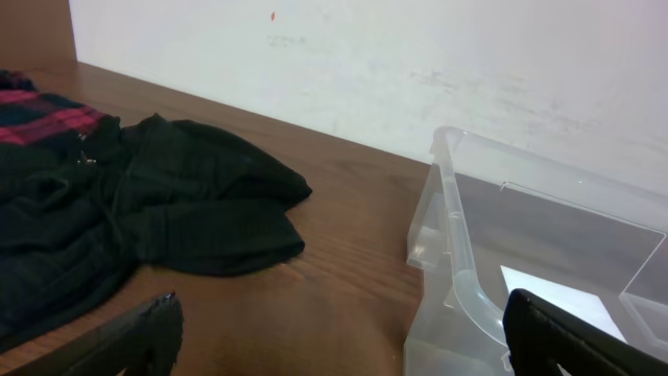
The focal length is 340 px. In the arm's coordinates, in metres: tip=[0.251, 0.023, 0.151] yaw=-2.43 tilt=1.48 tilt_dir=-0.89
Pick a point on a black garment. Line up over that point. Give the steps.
Black garment: pixel (168, 196)
Where the gripper would land: below the picture
Error right in the picture ≈ -0.115 m
Error up in the picture ≈ 0.173 m
Picture right, in the arm's axes = (cos(yaw), sin(yaw)) = (cos(-2.43), sin(-2.43)) = (-0.757, -0.653)
Picture up, in the arm's axes = (-sin(yaw), cos(yaw)) = (0.653, -0.757)
Move = error right · picture right + error up · picture up = -0.115 · (-0.757, -0.653) + 0.173 · (0.653, -0.757) = (0.200, -0.056) m
Goal = tip + move = (0.251, 0.023) + (0.200, -0.056) = (0.451, -0.033) m
Distance to move = √(0.200² + (-0.056)²) = 0.208 m
Already lined up (within 0.02 m)? 0.208 ≥ 0.02, so no
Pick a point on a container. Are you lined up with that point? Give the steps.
Container: pixel (527, 224)
Where the gripper would land: below the picture
Error right in the picture ≈ 0.261 m
Error up in the picture ≈ 0.253 m
Picture right, in the arm's axes = (cos(yaw), sin(yaw)) = (cos(-2.43), sin(-2.43)) = (-0.757, -0.653)
Picture up, in the arm's axes = (-sin(yaw), cos(yaw)) = (0.653, -0.757)
Move = error right · picture right + error up · picture up = 0.261 · (-0.757, -0.653) + 0.253 · (0.653, -0.757) = (-0.032, -0.362) m
Goal = tip + move = (0.251, 0.023) + (-0.032, -0.362) = (0.219, -0.339) m
Distance to move = √((-0.032)² + (-0.362)²) = 0.363 m
Lined up (within 0.02 m)? 0.363 ≥ 0.02, so no
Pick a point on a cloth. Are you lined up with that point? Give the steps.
Cloth: pixel (45, 120)
Where the gripper would land: below the picture
Error right in the picture ≈ -0.287 m
Error up in the picture ≈ 0.281 m
Picture right, in the arm's axes = (cos(yaw), sin(yaw)) = (cos(-2.43), sin(-2.43)) = (-0.757, -0.653)
Picture up, in the arm's axes = (-sin(yaw), cos(yaw)) = (0.653, -0.757)
Move = error right · picture right + error up · picture up = -0.287 · (-0.757, -0.653) + 0.281 · (0.653, -0.757) = (0.401, -0.025) m
Goal = tip + move = (0.251, 0.023) + (0.401, -0.025) = (0.652, -0.002) m
Distance to move = √(0.401² + (-0.025)²) = 0.402 m
Lined up (within 0.02 m)? 0.402 ≥ 0.02, so no
